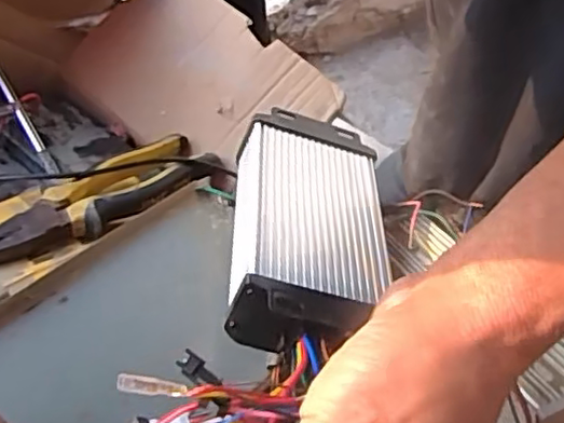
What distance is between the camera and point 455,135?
1.206 feet

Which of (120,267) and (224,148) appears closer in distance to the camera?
(120,267)

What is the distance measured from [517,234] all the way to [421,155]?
174 millimetres

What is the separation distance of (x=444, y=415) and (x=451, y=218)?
234 mm

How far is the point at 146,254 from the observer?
429 mm

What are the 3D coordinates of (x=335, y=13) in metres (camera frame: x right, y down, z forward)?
(0.087, -0.320, 1.110)

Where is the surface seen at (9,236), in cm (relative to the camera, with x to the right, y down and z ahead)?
(-17.1, 1.6, 43.3)

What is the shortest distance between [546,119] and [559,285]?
0.10m

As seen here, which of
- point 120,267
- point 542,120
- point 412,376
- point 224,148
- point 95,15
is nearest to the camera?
point 412,376

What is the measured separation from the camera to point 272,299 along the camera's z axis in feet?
1.13

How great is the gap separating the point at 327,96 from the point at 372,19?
0.66 m

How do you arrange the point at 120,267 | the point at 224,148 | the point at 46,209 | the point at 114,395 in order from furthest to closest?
the point at 224,148, the point at 46,209, the point at 120,267, the point at 114,395

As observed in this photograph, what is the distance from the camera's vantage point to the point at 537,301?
22.2 centimetres

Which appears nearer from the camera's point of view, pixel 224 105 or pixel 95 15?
pixel 224 105

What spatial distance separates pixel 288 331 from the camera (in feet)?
1.18

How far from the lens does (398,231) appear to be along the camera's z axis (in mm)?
454

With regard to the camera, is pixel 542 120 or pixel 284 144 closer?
pixel 542 120

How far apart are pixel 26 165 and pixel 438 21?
36.8 centimetres

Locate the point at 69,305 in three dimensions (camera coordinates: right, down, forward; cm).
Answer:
(-12.0, 5.3, 38.8)

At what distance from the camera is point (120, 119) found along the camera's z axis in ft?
1.97

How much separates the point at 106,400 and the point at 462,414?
0.705ft

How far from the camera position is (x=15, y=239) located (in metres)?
0.43

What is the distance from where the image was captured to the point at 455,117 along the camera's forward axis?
354mm
